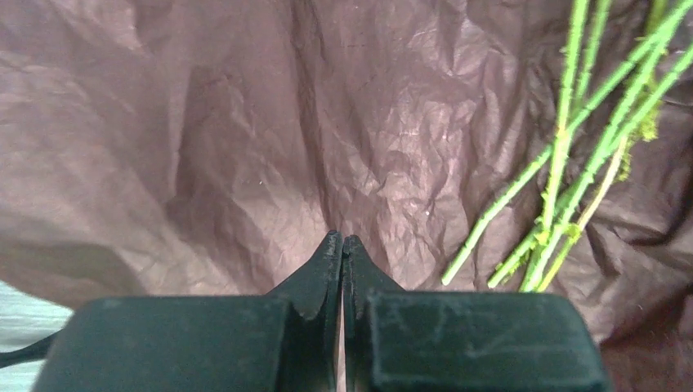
distance camera the surface at (661, 353)
A. 19.3 centimetres
B. 10.2 centimetres
C. 36.3 centimetres
A.
What's the camera depth reading for the surface at (64, 161)?
A. 34.5 centimetres
B. 4.1 centimetres
C. 17.0 centimetres
D. 8.4 centimetres
C.
How much distance lies between the surface at (391, 357) and the surface at (82, 296), point to point?
A. 23.4 centimetres
B. 46.4 centimetres
A.
